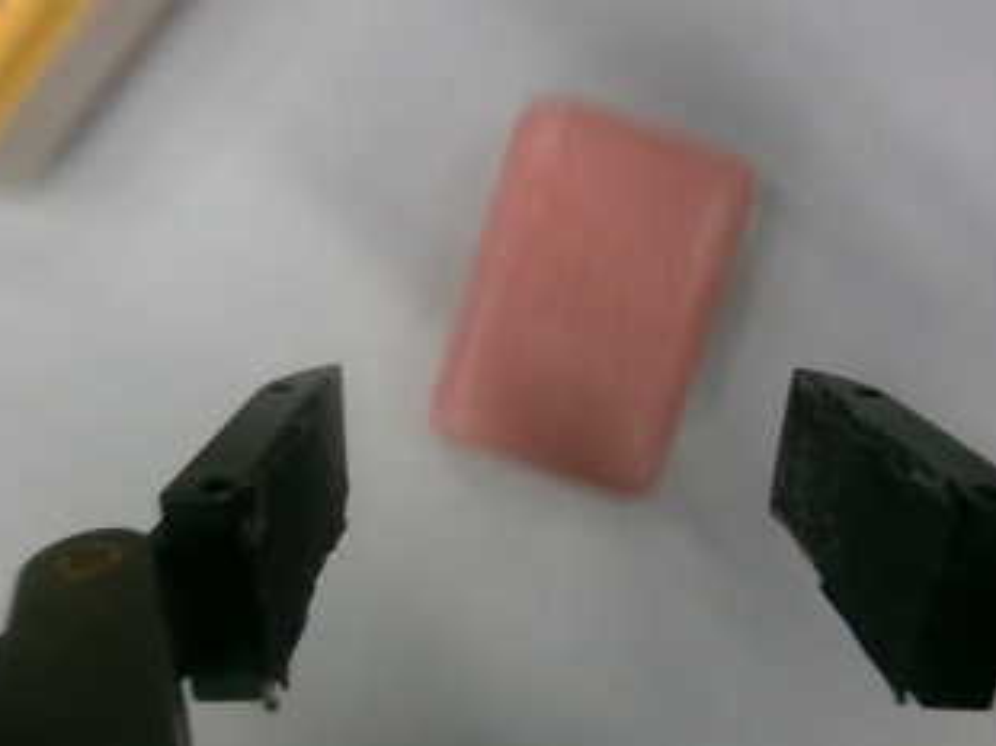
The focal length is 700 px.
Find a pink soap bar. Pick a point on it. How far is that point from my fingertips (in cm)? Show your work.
Where the fingertips would meet: at (547, 424), depth ≈ 11.2 cm
Pink soap bar: at (594, 289), depth ≈ 14.4 cm
Forward = object depth − fingertip depth = 14.4 − 11.2 = 3.2 cm
Right of the fingertips ≈ 1.2 cm
Down from the fingertips ≈ -2.6 cm
Distance = √(forward² + right² + down²) = √(3.2² + 1.2² + (-2.6)²) = 4.3 cm
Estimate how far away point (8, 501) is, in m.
0.187
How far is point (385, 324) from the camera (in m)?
0.177
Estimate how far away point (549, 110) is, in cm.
14.2
